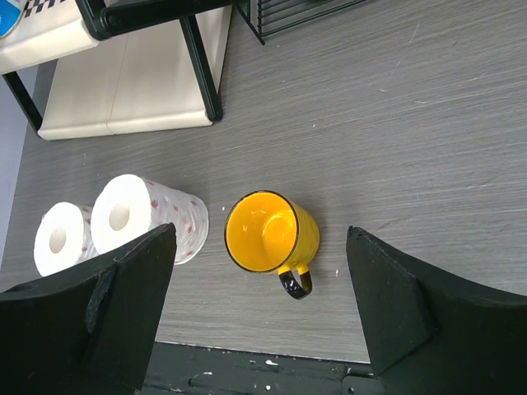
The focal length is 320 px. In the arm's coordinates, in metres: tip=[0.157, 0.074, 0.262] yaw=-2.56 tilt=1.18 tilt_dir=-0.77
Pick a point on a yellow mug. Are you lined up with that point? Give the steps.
Yellow mug: at (272, 234)
Where the gripper would land if lowered vertically: (365, 263)
Offset right in the picture: about -0.110 m
Offset up in the picture: about 0.038 m
Picture right, in the arm's axes = (cos(yaw), sin(yaw)) = (cos(-2.56), sin(-2.56)) = (-0.836, -0.549)
Picture up, in the arm's axes = (-sin(yaw), cos(yaw)) = (0.549, -0.836)
Move = offset right * picture right + offset up * picture up = -0.110 * (-0.836, -0.549) + 0.038 * (0.549, -0.836) = (0.113, 0.029) m
Target = tip + move = (0.157, 0.074) + (0.113, 0.029) = (0.270, 0.103) m
Length of the move = sqrt(0.113^2 + 0.029^2) = 0.117 m
Lined up (within 0.02 m)? 0.117 >= 0.02, so no
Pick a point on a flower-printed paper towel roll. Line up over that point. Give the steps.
Flower-printed paper towel roll: at (134, 205)
Where the gripper would land if lowered vertically: (365, 263)
Offset right in the picture: about -0.242 m
Offset up in the picture: about 0.067 m
Picture right, in the arm's axes = (cos(yaw), sin(yaw)) = (cos(-2.56), sin(-2.56)) = (-0.836, -0.549)
Picture up, in the arm's axes = (-sin(yaw), cos(yaw)) = (0.549, -0.836)
Move = offset right * picture right + offset up * picture up = -0.242 * (-0.836, -0.549) + 0.067 * (0.549, -0.836) = (0.239, 0.077) m
Target = tip + move = (0.157, 0.074) + (0.239, 0.077) = (0.396, 0.151) m
Length of the move = sqrt(0.239^2 + 0.077^2) = 0.251 m
Lined up before moving (within 0.02 m)? 0.251 >= 0.02, so no
